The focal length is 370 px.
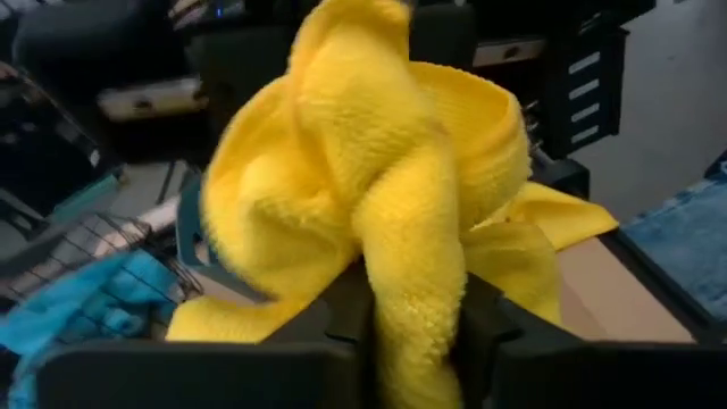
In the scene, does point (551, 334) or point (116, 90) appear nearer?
point (551, 334)

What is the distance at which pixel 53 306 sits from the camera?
45.3cm

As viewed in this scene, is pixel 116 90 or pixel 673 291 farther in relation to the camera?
pixel 673 291

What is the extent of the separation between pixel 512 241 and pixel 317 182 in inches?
2.42

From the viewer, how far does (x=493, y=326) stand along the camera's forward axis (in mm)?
63

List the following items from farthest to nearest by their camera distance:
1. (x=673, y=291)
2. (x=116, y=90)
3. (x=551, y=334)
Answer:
(x=673, y=291)
(x=116, y=90)
(x=551, y=334)

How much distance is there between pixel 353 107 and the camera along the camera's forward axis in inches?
3.21

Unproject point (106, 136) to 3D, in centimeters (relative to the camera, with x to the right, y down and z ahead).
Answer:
(-9.7, -2.6, 13.5)

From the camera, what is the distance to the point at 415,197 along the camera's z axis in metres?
0.077

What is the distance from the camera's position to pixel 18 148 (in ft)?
11.013

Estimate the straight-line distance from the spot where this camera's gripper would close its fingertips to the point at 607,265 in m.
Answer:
0.268

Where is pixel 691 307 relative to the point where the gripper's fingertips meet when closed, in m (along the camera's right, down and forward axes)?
(0.218, 0.051, 0.146)

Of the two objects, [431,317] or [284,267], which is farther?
[284,267]

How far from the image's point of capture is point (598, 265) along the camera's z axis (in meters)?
0.303

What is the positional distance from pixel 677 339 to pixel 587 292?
0.198 ft

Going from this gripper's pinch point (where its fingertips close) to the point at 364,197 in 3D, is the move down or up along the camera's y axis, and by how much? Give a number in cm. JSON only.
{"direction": "up", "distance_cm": 2.2}

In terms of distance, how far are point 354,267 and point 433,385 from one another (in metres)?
0.031

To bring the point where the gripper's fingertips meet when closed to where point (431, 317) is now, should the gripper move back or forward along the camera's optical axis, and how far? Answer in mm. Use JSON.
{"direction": "back", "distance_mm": 36}

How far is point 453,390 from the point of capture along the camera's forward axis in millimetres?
77

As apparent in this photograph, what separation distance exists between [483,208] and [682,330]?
0.257 metres

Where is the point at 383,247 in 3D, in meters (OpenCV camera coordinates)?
(0.004, 0.008, 0.077)

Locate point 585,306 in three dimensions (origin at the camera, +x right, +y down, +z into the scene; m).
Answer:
(0.172, 0.077, 0.287)

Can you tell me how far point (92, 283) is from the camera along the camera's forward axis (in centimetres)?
47.9

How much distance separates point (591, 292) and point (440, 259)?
277 mm

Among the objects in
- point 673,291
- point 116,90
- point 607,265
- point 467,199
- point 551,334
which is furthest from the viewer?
point 607,265

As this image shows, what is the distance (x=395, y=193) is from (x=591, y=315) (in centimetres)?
27.6

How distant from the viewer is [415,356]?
74mm
